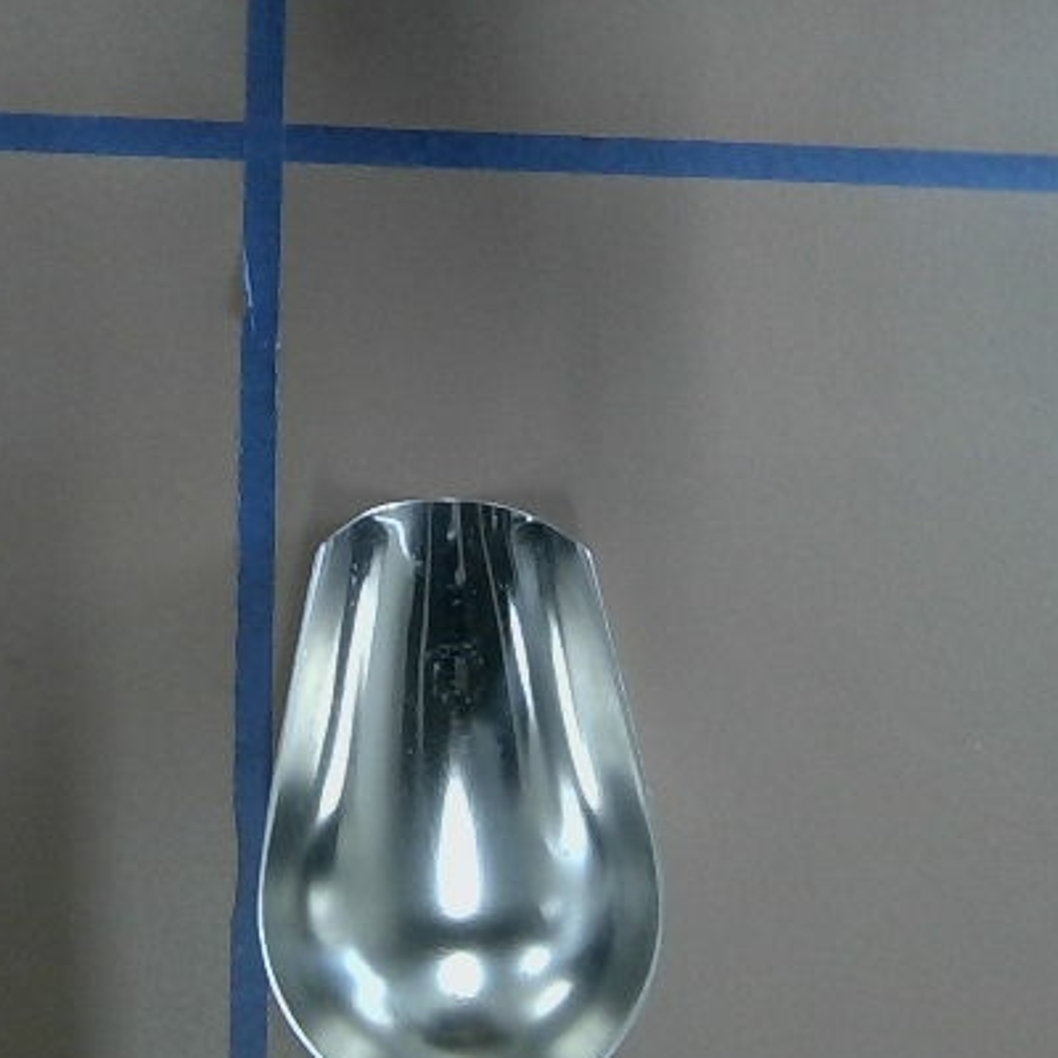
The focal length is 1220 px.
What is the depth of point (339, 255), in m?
0.329
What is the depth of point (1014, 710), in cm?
34.9
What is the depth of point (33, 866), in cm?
32.6
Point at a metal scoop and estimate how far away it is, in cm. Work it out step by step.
Position in the image: (461, 805)
Edge pixels: (265, 838), (651, 838)
Apparent size = 651 − 265 = 386 px
True size ≈ 10.1 cm
Distance = focal length × true size ÷ apparent size = 1220 × 10.1 ÷ 386 = 31.9 cm
